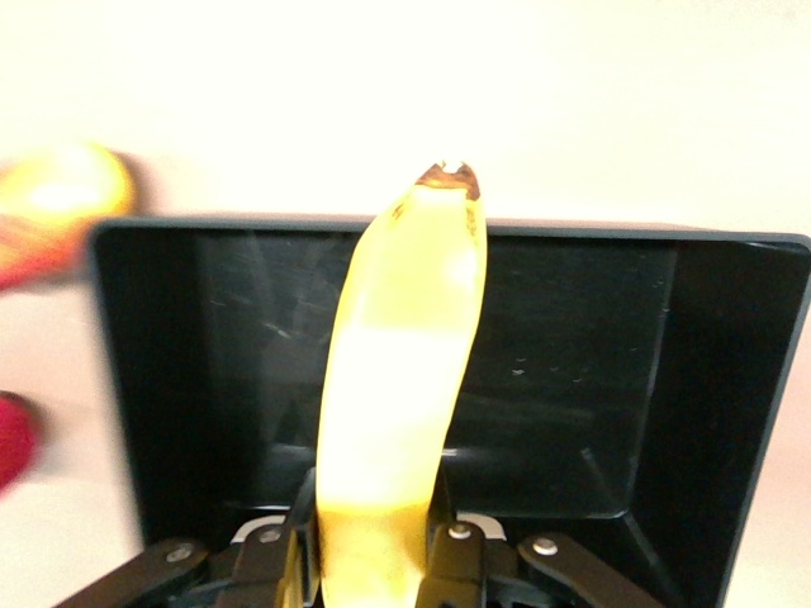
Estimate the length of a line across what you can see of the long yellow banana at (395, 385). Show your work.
Real size ≈ 3.3 cm
Edge pixels: (326, 371), (456, 399)
Size in pixels = sqrt((456 - 326)^2 + (399 - 371)^2) = 133 px
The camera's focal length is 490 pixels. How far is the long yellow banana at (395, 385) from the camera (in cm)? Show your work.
Depth = focal length * real size / size in pixels = 490 * 3.3 / 133 = 12.2 cm
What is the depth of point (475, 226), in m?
0.12
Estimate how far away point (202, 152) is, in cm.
29.5
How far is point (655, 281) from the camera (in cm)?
31.5
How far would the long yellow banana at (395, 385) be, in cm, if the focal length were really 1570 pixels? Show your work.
Depth = focal length * real size / size in pixels = 1570 * 3.3 / 133 = 39.0 cm
